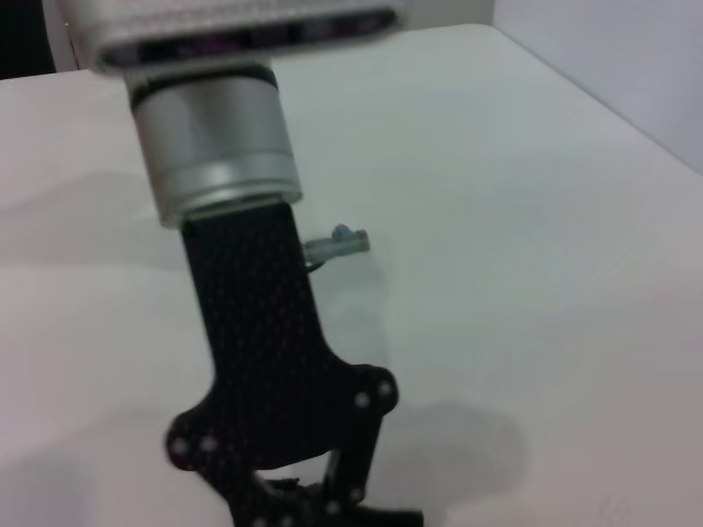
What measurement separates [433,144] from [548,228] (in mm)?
145

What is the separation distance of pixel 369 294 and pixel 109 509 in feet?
0.657

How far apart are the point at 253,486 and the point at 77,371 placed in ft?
0.631

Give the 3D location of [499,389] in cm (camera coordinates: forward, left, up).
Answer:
(38.4, -8.1, -7.1)

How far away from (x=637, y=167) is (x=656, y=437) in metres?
0.285

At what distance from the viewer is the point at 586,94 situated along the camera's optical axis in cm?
67.3

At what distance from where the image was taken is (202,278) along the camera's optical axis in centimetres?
24.1

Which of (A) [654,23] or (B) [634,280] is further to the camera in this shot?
(A) [654,23]

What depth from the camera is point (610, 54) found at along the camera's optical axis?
637 mm

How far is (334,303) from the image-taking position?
43.4 centimetres

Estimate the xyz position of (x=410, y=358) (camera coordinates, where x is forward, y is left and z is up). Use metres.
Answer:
(0.400, -0.031, -0.056)

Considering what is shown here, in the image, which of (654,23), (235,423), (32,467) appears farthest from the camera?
(654,23)

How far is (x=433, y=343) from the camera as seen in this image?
0.410m

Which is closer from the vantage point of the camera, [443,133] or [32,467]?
[32,467]

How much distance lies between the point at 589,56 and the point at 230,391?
0.565 metres

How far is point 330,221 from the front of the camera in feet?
1.653

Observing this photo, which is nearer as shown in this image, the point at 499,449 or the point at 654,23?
the point at 499,449

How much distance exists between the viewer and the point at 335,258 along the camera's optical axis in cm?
46.9

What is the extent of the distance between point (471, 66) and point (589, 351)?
414 mm

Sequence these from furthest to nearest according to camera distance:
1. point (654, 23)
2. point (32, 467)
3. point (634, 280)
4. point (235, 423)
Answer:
point (654, 23) > point (634, 280) > point (32, 467) > point (235, 423)

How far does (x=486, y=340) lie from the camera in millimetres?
413

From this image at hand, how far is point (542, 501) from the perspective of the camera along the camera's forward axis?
0.331m

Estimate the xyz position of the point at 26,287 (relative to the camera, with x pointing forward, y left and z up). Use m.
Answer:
(0.439, 0.217, -0.014)
